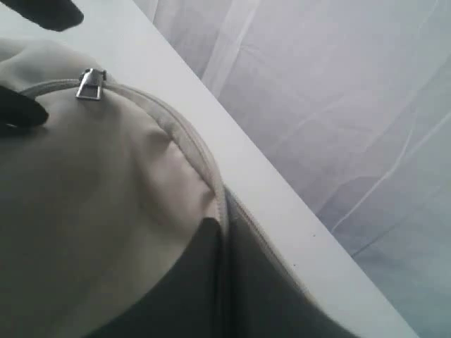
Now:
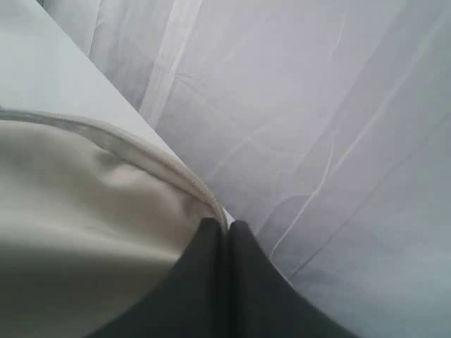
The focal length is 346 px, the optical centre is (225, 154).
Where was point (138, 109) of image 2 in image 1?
[200, 79]
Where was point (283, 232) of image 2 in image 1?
[346, 212]
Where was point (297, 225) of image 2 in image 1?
[362, 206]
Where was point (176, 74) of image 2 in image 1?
[242, 45]
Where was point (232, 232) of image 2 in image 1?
on the gripper
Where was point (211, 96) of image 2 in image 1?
[278, 69]
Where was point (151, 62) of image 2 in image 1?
[217, 31]
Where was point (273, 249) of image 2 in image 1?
[334, 228]
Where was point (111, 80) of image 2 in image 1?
[174, 48]
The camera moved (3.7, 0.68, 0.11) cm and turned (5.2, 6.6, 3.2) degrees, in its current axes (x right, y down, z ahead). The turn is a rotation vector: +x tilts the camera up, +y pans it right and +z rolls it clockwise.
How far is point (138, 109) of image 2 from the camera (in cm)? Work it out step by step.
In image 1: (200, 79)
Lens distortion: small
With the camera's turn undone = (200, 79) rotated by (-5.2, -6.6, -3.2) degrees = (157, 113)
Shift in x = 157 - 138 = 19 px
Pixels from centre = 157 - 225 = -68 px
Depth = (focal length * move right - pixels from centre * move ahead) / shift = (346 * 3.7 - (-68) * 0.11) / 19 = (1280.2 - (-7.48)) / 19 = 1287.68 / 19 = 67.8 cm
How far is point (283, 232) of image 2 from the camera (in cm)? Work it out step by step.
In image 1: (346, 212)
Lens distortion: small
With the camera's turn undone = (346, 212) rotated by (-5.2, -6.6, -3.2) degrees = (308, 237)
Shift in x = 308 - 283 = 25 px
Pixels from centre = 308 - 225 = 83 px
Depth = (focal length * move right - pixels from centre * move ahead) / shift = (346 * 3.7 - 83 * 0.11) / 25 = (1280.2 - 9.13) / 25 = 1271.07 / 25 = 50.8 cm
